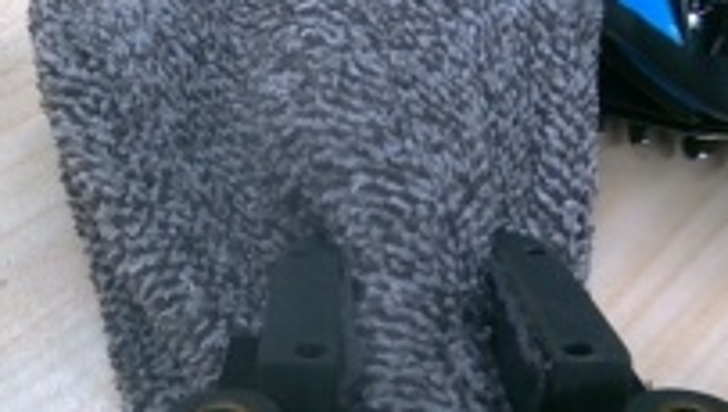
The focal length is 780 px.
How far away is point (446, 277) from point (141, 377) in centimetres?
4.0

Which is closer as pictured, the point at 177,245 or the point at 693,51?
the point at 177,245

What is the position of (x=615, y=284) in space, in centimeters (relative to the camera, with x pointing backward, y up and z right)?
(-14.4, -1.5, 4.6)

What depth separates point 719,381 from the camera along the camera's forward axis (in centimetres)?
13.8

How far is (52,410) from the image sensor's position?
0.12 metres

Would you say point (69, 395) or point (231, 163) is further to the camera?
point (69, 395)

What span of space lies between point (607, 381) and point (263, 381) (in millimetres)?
29

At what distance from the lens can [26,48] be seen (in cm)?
14.7

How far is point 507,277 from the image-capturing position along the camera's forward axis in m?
0.08

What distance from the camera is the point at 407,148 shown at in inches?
3.41

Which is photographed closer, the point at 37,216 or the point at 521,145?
the point at 521,145

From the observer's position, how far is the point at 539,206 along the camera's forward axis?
3.75 inches

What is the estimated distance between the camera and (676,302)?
5.67 inches

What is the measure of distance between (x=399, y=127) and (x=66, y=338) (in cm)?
7.0

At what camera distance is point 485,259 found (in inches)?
3.36

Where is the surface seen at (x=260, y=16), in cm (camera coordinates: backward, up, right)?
(-9.9, 2.4, -1.3)

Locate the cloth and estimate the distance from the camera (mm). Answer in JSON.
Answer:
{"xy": [367, 87], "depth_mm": 90}

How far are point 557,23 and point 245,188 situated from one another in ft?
0.15
